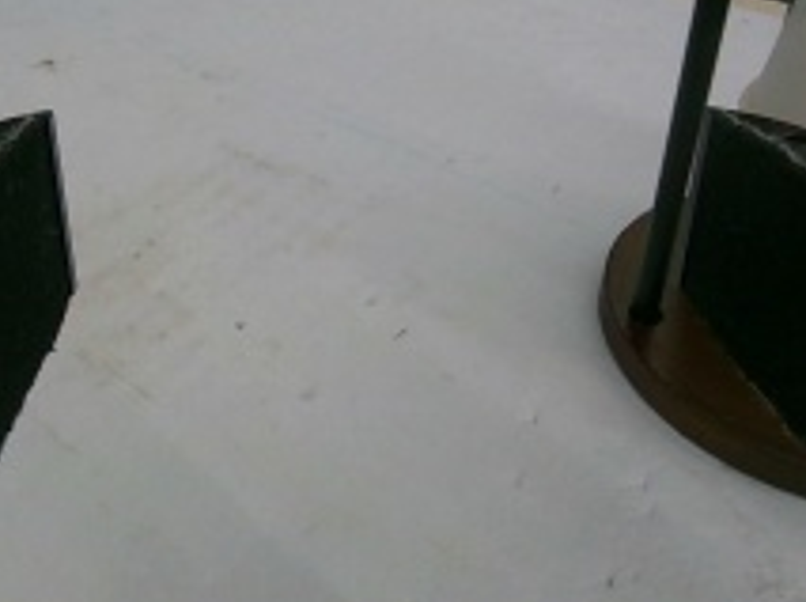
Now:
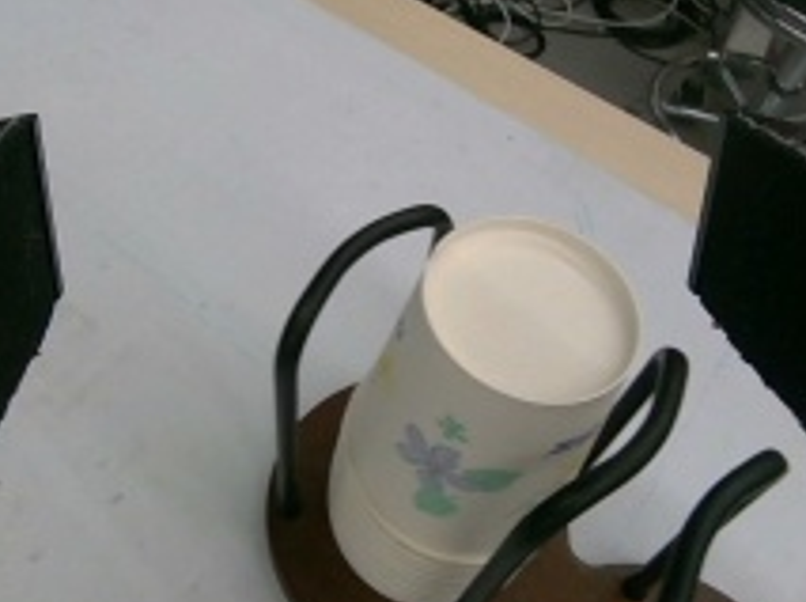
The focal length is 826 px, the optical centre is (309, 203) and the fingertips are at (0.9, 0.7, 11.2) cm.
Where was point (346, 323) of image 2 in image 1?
[617, 164]
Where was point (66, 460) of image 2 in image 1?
[325, 300]
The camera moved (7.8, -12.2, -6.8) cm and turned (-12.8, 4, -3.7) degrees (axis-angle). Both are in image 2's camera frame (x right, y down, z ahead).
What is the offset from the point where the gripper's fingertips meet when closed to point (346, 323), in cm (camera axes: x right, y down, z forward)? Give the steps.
Match in image 1: (617, 164)
Lens distortion: small
Without the rotation = (617, 164) rotated by (12.8, -4, 3.7) degrees = (570, -4)
Parallax in y = -4 - 323 = -327 px
Pixels from centre = -4 - 203 = -207 px
Depth = (focal length * move down - pixels from centre * move ahead) / parallax = (826 * (-12.2) - (-207) * (-6.8)) / (-327) = (-10077.2 - 1407.6) / (-327) = -11484.8 / (-327) = 35.1 cm
Right of the camera = (x - centre x) * depth / focal length = (346 - 309) * 35.1 / 826 = 1.6 cm
Down from the camera = (y - centre y) * depth / focal length = (323 - 203) * 35.1 / 826 = 5.1 cm
Offset = (right, down, depth) - fingertips = (1.6, 5.1, 35.1) - (0.9, 0.7, 11.2) = (0.7, 4.4, 23.9) cm
If I closed now, would that point be between the fingertips? no
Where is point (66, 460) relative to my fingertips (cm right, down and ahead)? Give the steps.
Match in image 1: (325, 300)
Lens distortion: small
Without the rotation = (325, 300) rotated by (12.8, -4, 3.7) degrees = (267, 114)
Parallax in y = 114 - 460 = -346 px
Pixels from centre = 114 - 203 = -89 px
Depth = (focal length * move down - pixels from centre * move ahead) / parallax = (826 * (-12.2) - (-89) * (-6.8)) / (-346) = (-10077.2 - 605.2) / (-346) = -10682.4 / (-346) = 30.9 cm
Right of the camera = (x - centre x) * depth / focal length = (66 - 309) * 30.9 / 826 = -9.1 cm
Down from the camera = (y - centre y) * depth / focal length = (460 - 203) * 30.9 / 826 = 9.6 cm
Offset = (right, down, depth) - fingertips = (-9.1, 9.6, 30.9) - (0.9, 0.7, 11.2) = (-10.0, 8.9, 19.7) cm
If I closed now, would that point be between the fingertips? no
